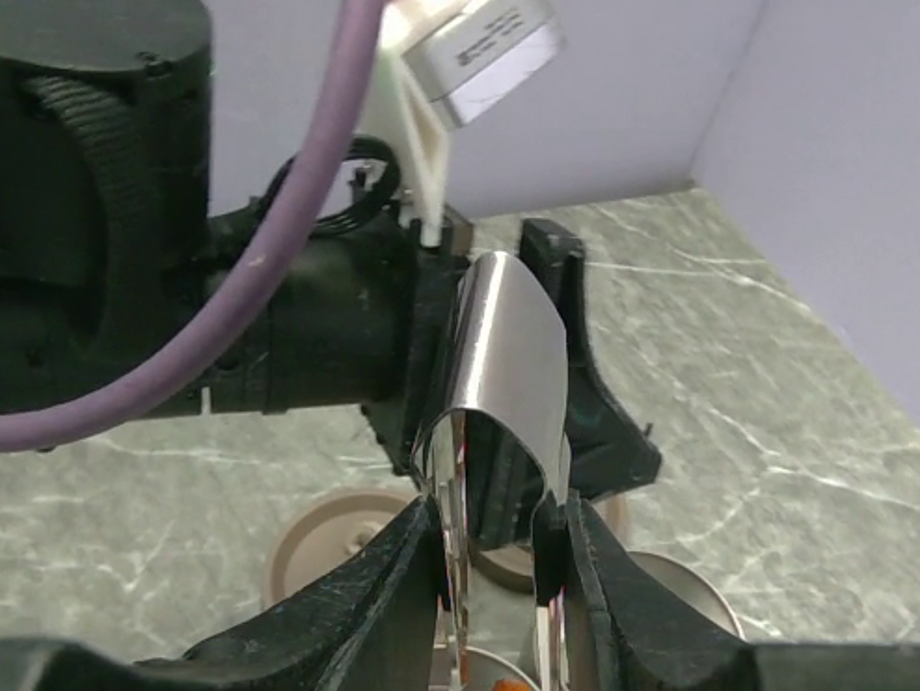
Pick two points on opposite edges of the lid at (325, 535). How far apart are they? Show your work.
True size ≈ 8.6 cm
Edges: (265, 588), (379, 490)
Size in pixels = √((379 - 265)² + (588 - 490)²) = 150 px
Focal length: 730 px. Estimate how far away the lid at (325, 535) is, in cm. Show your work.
Distance from the camera = focal length × true size / size in pixels = 730 × 8.6 / 150 = 41.9 cm
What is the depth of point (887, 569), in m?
0.509
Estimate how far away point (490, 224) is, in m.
0.661
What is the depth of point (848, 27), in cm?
59.7
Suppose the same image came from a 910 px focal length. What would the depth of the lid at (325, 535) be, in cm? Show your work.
Distance from the camera = focal length × true size / size in pixels = 910 × 8.6 / 150 = 52.2 cm
